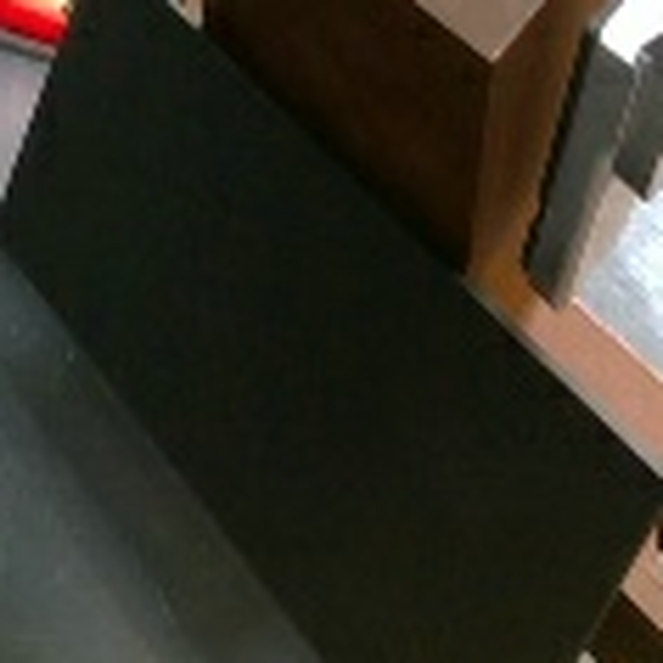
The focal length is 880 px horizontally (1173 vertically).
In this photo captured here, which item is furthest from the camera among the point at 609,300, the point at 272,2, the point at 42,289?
the point at 609,300

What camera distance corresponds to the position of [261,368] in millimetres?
143

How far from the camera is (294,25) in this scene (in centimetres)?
13.1

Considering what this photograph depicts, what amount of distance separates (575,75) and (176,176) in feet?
0.234

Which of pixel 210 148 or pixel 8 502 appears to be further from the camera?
pixel 210 148

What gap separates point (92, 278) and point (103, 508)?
39 millimetres

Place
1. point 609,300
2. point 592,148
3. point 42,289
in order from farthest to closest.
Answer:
point 609,300 → point 42,289 → point 592,148

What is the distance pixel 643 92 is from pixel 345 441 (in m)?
0.059

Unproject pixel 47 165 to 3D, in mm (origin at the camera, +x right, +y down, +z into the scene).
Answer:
(-54, -24, 164)

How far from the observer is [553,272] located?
12.1 centimetres

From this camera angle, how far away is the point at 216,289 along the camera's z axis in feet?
0.480

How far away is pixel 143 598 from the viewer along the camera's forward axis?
0.124 m

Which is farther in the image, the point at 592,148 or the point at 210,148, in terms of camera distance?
the point at 210,148

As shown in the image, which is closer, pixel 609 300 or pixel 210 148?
pixel 210 148

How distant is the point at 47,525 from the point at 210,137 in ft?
0.176

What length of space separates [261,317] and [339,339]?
15 millimetres

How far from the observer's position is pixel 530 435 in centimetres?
12.3

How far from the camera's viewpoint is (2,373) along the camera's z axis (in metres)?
0.141

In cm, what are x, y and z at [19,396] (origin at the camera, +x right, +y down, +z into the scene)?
(-5.0, 0.8, 14.0)

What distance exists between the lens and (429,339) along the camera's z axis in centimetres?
12.9

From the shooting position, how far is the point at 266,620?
13.8 cm

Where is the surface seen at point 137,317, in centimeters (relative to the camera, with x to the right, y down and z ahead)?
(-3.4, -0.2, 15.5)

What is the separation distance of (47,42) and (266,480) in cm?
16.6
